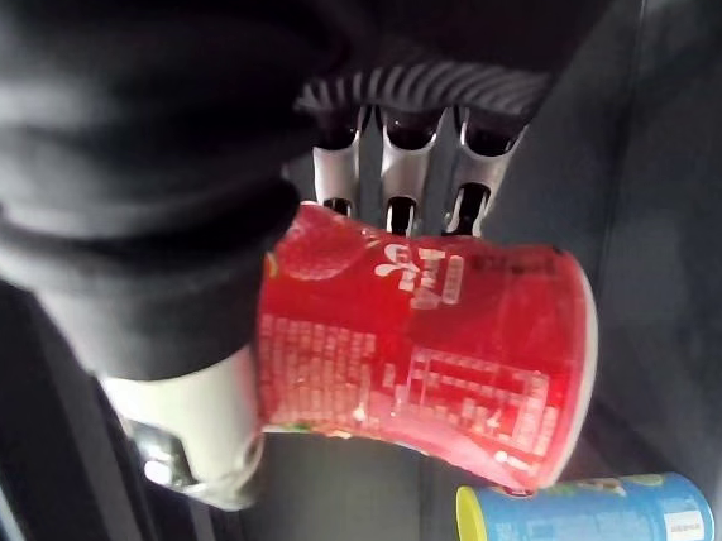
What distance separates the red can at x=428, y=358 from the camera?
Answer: ~8.8 centimeters
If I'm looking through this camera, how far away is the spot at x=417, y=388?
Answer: ~8.7 centimeters
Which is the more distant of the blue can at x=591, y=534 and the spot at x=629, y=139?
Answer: the spot at x=629, y=139
